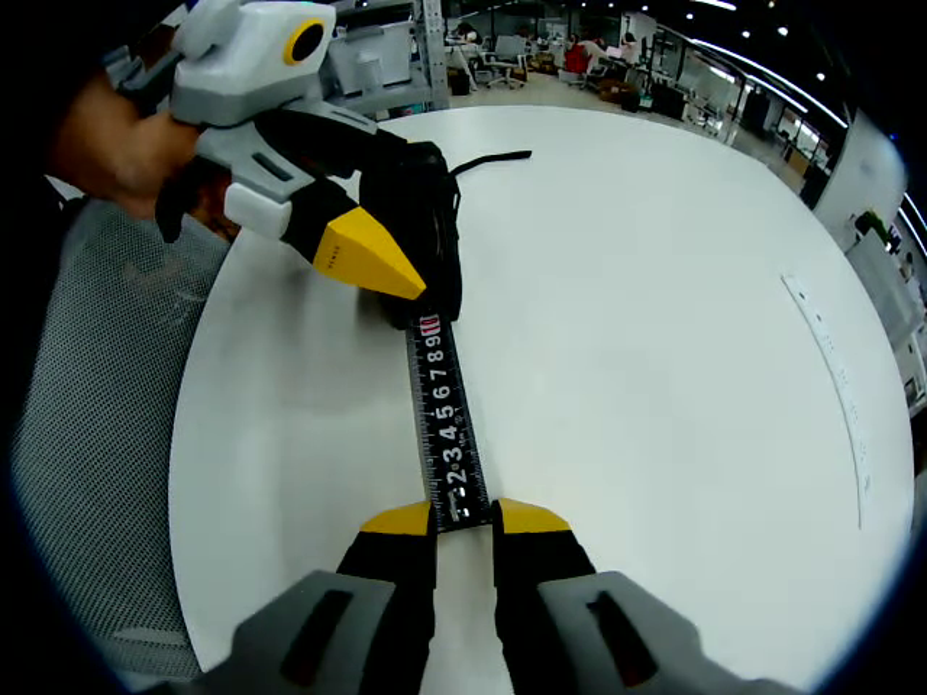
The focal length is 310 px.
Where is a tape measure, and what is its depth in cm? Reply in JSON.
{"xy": [455, 485], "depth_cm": 11.4}
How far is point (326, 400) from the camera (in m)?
0.153
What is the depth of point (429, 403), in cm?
13.0
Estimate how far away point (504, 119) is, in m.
0.350
